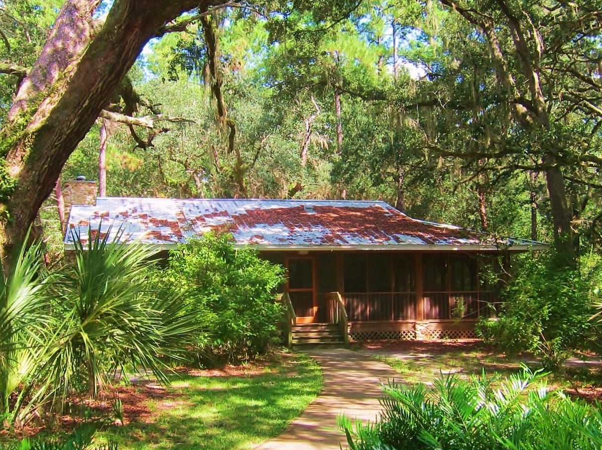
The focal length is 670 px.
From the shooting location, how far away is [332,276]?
20.1 metres

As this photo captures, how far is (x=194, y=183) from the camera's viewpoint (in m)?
36.0

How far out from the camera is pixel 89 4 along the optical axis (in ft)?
31.1

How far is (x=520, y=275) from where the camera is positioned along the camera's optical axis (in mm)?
14570

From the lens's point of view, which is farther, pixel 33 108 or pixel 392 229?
pixel 392 229

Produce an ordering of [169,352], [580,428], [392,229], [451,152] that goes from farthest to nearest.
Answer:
[392,229] → [451,152] → [169,352] → [580,428]

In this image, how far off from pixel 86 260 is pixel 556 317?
948 centimetres

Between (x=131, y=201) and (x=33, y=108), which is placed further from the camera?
(x=131, y=201)

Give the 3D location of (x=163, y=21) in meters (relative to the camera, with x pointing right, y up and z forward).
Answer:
(-1.68, 2.48, 8.28)

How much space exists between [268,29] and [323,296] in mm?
8469

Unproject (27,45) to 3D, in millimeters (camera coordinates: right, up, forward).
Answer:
(-6860, 4510, 16973)

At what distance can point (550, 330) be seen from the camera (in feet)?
43.4

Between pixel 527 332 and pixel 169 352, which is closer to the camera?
pixel 169 352

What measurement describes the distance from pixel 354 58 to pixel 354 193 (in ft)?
28.4

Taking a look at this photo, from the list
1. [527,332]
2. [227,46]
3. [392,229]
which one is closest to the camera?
[527,332]

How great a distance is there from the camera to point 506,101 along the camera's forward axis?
16206mm

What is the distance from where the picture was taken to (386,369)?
13.5 metres

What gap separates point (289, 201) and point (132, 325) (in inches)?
627

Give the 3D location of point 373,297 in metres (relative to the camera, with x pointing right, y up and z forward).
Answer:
(2.21, -2.23, 20.40)

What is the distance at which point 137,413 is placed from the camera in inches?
350

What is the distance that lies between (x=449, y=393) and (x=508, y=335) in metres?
10.4

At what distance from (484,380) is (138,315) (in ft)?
13.4

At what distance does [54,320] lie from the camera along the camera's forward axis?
22.3 feet
